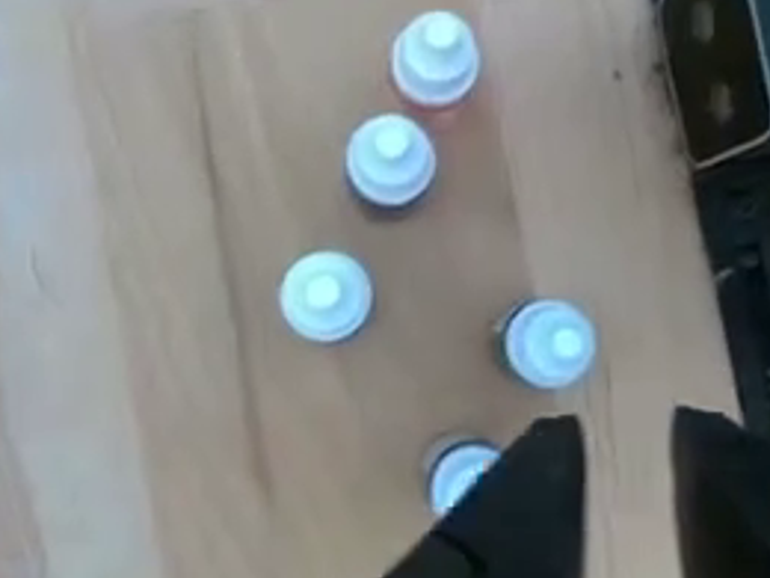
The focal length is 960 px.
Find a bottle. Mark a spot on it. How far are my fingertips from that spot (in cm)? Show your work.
Where the fingertips would meet: at (620, 437), depth ≈ 11.0 cm
Bottle: at (324, 286), depth ≈ 17.9 cm
Forward = object depth - fingertip depth = 17.9 - 11.0 = 6.9 cm
Right of the fingertips ≈ -4.9 cm
Down from the fingertips ≈ -1.6 cm
Total distance = √(forward² + right² + down²) = √(6.9² + (-4.9)² + (-1.6)²) = 8.6 cm
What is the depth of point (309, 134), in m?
0.224
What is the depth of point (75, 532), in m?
0.209
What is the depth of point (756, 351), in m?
0.239
